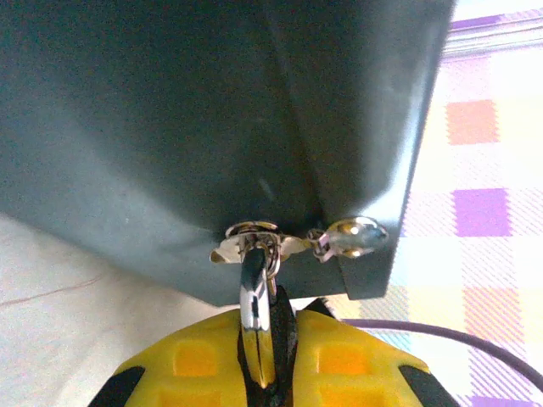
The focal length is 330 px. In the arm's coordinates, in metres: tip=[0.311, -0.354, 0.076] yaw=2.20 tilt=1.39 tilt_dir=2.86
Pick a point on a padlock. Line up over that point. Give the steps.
Padlock: at (256, 292)
Going straight down, the gripper lands at: (96, 323)
Gap right in the image ≈ -0.026 m (measured parallel to the ground, though from here the point appears right of the landing spot)
Gap up in the image ≈ 0.012 m
Image right, in the arm's axes = (cos(yaw), sin(yaw)) = (cos(2.20), sin(2.20)) = (-0.589, 0.808)
Image up, in the arm's axes = (-sin(yaw), cos(yaw)) = (-0.808, -0.589)
Move = gap right * image right + gap up * image up = -0.026 * (-0.589, 0.808) + 0.012 * (-0.808, -0.589) = (0.006, -0.028) m
Target = tip + move = (0.311, -0.354) + (0.006, -0.028) = (0.317, -0.382) m
Distance to move = sqrt(0.006^2 + (-0.028)^2) = 0.029 m
Lined up before the move (within 0.02 m)? 0.029 >= 0.02, so no
